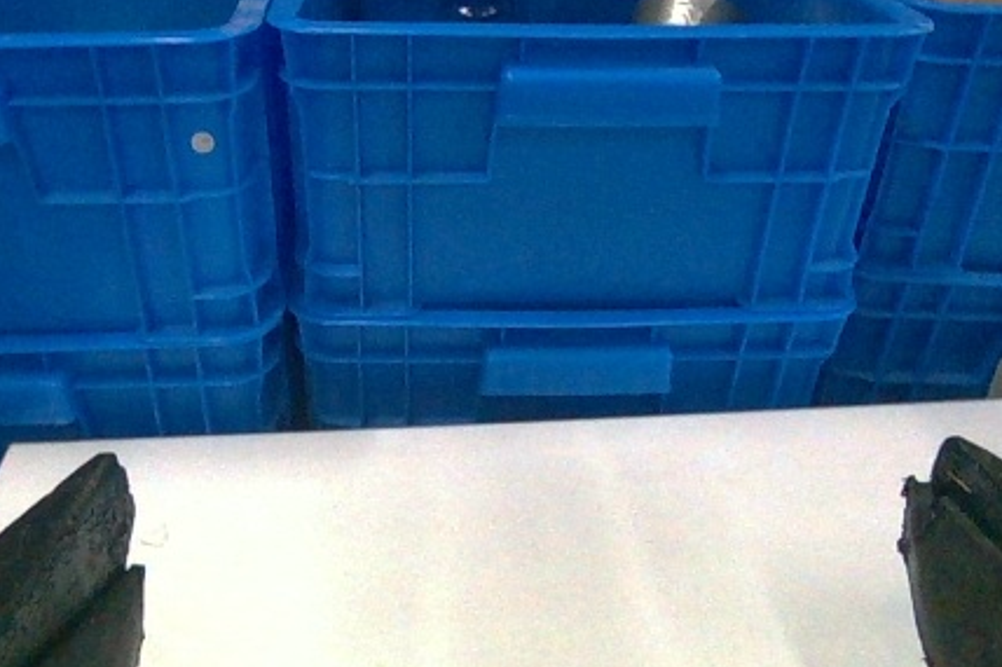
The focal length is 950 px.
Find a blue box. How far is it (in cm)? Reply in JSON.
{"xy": [563, 155], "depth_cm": 46.5}
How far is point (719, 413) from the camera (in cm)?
54.8
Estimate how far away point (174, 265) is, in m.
0.462
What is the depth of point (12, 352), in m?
0.474
